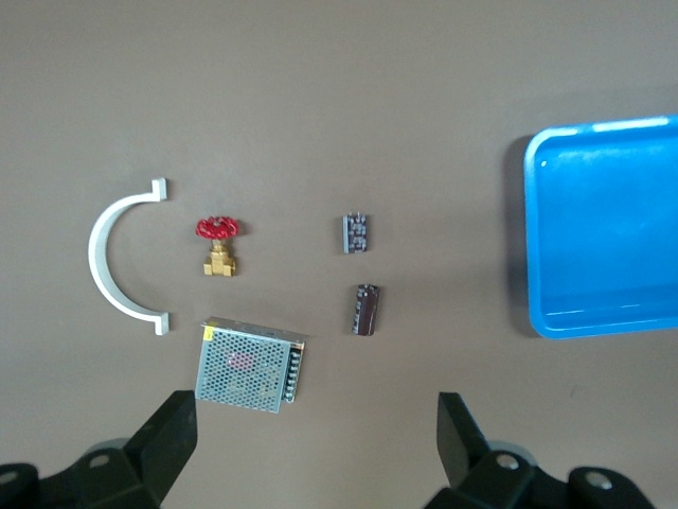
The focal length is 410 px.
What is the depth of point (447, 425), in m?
0.137
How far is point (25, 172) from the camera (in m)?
0.524
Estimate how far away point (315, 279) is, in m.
0.545
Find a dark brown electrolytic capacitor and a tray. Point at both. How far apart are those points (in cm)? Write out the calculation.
Dark brown electrolytic capacitor: pixel (368, 292), depth ~ 52.0 cm
Tray: pixel (601, 180), depth ~ 52.4 cm
Difference across the image ~ 33.3 cm
Depth difference = 52.4 - 52.0 = 0.4 cm
Total distance = sqrt(difference across the image**2 + depth difference**2) = sqrt(33.3**2 + 0.4**2) = 33.3 cm
